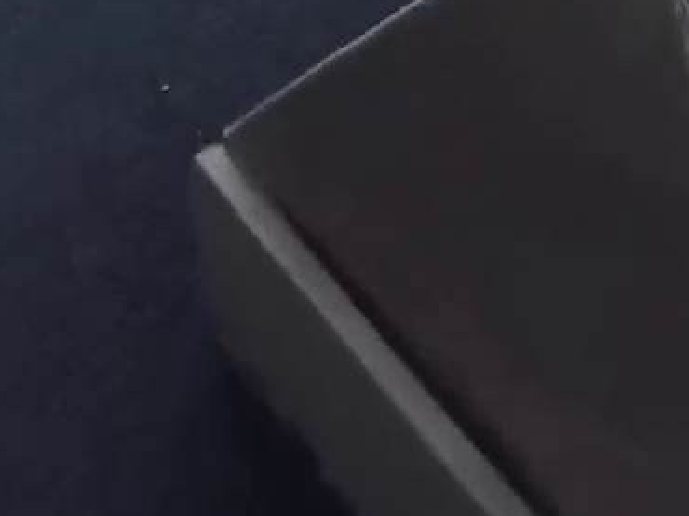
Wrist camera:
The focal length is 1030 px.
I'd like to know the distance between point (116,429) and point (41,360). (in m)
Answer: Around 0.028 m, point to point.
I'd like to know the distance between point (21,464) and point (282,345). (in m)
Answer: Around 0.087 m, point to point.
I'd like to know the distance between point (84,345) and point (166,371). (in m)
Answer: Around 0.024 m, point to point.
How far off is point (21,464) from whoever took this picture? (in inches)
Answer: That's 9.9 in.
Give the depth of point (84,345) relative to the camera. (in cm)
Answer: About 26.6 cm from the camera.
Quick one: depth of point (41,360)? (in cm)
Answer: Somewhere near 26.3 cm.
